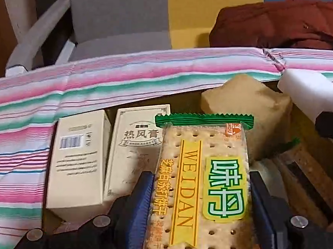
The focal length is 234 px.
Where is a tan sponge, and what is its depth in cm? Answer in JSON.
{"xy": [250, 107], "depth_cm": 17.9}
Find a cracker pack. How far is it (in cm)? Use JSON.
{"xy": [205, 203], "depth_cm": 10.1}
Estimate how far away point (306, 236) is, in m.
0.067
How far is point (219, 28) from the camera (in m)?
0.627
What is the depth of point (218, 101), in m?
0.198
